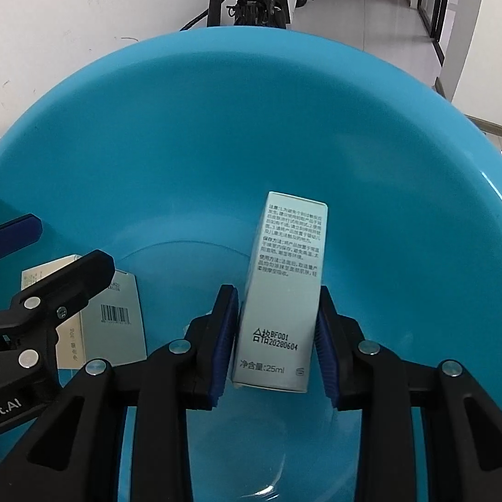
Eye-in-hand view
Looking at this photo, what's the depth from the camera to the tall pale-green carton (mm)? 102 mm.
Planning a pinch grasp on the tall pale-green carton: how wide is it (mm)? 28 mm.
